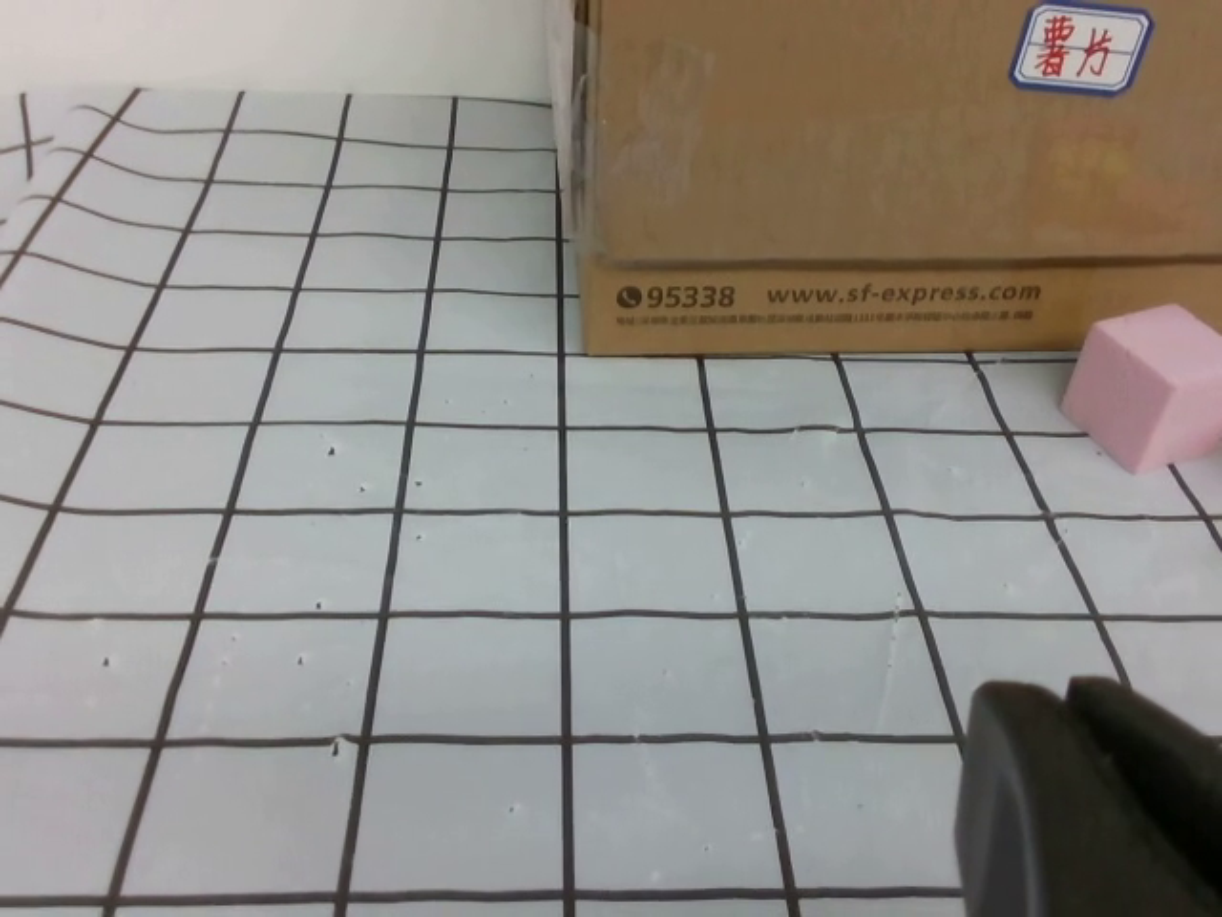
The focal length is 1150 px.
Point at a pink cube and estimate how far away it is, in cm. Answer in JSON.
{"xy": [1142, 392], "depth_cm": 36.3}
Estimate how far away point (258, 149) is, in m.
0.521
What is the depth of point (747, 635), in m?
0.314
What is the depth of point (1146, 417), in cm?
36.4
